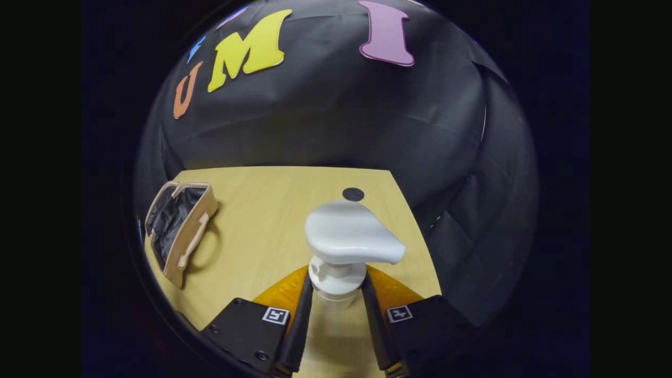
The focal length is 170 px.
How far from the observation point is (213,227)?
11.81 inches

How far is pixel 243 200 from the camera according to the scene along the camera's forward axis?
1.266 ft

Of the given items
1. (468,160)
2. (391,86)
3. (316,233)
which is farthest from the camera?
(468,160)

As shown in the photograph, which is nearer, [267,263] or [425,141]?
[267,263]

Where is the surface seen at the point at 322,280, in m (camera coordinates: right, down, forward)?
(-0.009, 0.070, 0.103)

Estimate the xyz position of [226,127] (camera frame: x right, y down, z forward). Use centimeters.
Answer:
(-38.8, -26.3, 50.0)

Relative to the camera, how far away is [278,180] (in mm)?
468

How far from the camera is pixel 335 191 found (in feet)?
1.40

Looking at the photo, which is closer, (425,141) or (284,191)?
(284,191)

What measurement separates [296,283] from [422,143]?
0.62 m

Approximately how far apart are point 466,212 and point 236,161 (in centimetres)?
100.1

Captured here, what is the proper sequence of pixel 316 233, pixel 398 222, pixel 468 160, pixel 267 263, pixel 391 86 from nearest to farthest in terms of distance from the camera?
pixel 316 233 → pixel 267 263 → pixel 398 222 → pixel 391 86 → pixel 468 160

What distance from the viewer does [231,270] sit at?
0.709 ft

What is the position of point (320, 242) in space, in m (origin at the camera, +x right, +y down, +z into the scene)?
(-0.007, 0.028, 0.077)

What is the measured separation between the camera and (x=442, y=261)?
29.69 inches

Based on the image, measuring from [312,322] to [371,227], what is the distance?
0.19 meters

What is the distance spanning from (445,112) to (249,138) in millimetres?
698

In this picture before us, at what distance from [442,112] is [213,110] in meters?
0.80

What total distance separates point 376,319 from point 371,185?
1.351 feet

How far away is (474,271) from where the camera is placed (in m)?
0.52

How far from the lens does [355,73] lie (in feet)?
1.37

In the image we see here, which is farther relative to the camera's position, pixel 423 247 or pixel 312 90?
pixel 312 90

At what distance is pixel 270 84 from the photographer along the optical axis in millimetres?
431
